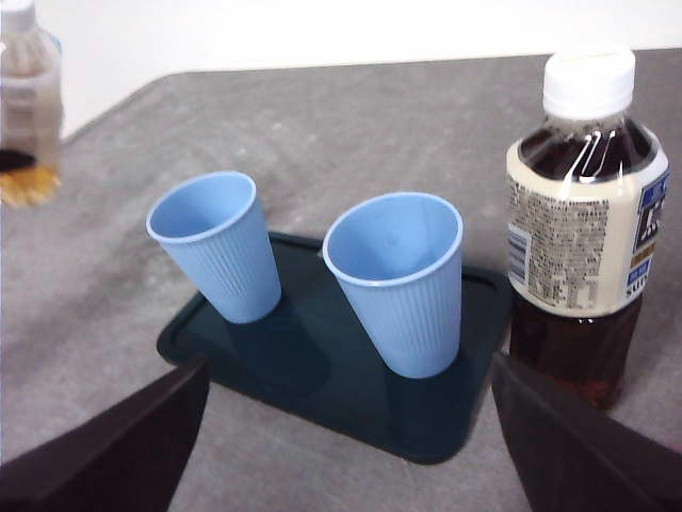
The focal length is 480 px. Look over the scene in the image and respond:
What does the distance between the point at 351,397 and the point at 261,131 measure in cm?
45.7

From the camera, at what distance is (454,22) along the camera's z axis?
26.63 inches

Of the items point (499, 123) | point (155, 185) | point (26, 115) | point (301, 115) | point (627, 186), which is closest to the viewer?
point (627, 186)

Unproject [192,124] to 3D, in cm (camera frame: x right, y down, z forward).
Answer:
(-24.5, -20.3, 75.3)

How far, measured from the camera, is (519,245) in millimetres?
222

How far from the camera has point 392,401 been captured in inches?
12.63

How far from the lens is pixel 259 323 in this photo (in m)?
0.402

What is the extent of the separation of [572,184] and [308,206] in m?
0.356

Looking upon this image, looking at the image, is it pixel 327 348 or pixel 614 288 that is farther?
pixel 327 348

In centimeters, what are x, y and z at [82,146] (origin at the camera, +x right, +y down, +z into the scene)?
(-43.6, -17.6, 78.9)

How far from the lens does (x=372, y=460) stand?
0.299m

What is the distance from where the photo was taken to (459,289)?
11.48 inches

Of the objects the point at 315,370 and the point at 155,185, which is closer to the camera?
the point at 315,370

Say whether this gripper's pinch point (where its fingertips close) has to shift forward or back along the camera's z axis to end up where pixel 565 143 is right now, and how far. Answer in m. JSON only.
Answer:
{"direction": "forward", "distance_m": 0.065}

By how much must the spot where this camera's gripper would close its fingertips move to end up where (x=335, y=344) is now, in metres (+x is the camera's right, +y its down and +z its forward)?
(-0.012, 0.039, 0.244)

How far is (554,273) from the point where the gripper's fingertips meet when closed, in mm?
129

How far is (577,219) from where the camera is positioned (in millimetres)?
190

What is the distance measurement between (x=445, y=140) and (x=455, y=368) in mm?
308

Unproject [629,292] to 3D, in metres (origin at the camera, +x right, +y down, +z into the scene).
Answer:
(0.125, 0.017, 0.217)

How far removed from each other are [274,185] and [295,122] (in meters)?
0.154

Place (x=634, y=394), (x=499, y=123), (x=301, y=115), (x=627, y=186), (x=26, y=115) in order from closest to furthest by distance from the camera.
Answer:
(x=627, y=186) → (x=634, y=394) → (x=26, y=115) → (x=499, y=123) → (x=301, y=115)

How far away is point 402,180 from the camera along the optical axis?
0.512m

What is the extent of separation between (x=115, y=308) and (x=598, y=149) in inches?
17.12

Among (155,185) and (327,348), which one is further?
(155,185)

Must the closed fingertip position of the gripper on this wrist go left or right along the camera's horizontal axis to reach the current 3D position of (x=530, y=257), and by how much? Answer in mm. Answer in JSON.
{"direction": "right", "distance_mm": 81}

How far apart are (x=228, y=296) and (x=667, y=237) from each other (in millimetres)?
344

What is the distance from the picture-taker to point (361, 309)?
0.932ft
